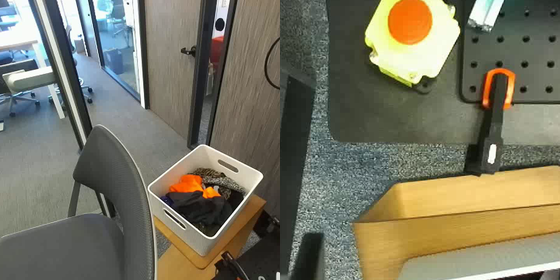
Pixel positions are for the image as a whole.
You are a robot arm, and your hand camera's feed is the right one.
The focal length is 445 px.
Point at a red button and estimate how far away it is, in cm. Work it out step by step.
Pixel: (411, 34)
Opposite edges: (387, 21), (432, 21)
Size in pixels = 432 - 387 = 45 px
True size ≈ 4.5 cm
Depth = focal length · true size / size in pixels = 445 · 4.5 / 45 = 44.5 cm
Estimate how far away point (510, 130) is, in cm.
47.9
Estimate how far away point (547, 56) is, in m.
0.456
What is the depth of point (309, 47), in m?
1.317
